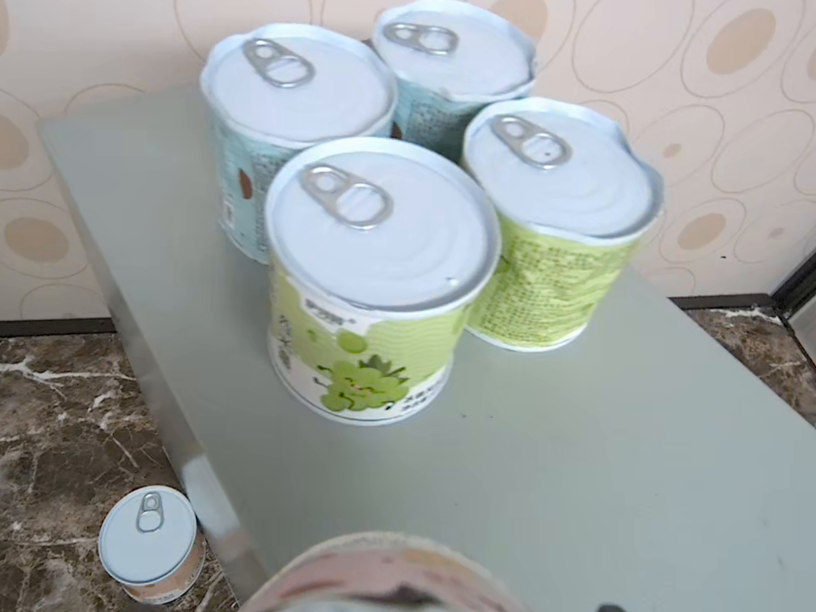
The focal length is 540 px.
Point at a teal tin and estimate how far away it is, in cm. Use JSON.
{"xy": [296, 86], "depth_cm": 21.0}
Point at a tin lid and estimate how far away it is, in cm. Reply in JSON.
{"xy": [382, 227], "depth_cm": 17.3}
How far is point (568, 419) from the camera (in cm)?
21.1
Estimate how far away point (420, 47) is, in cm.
23.6
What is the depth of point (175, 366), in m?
0.203
